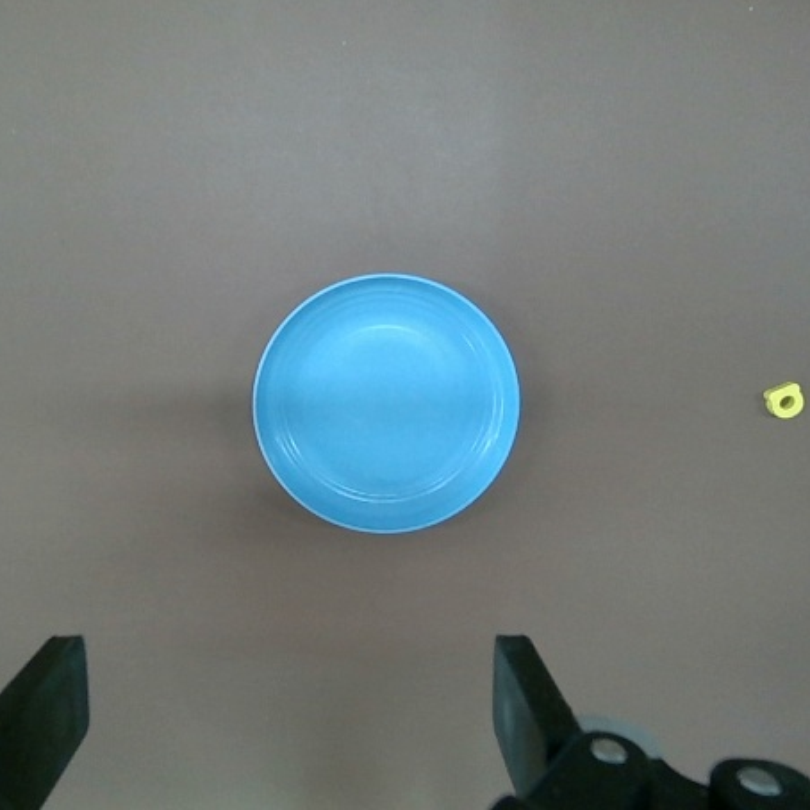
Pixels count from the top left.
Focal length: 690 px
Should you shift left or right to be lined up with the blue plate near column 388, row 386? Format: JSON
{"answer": "right"}
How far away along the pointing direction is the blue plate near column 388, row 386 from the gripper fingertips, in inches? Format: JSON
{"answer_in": 14.4}
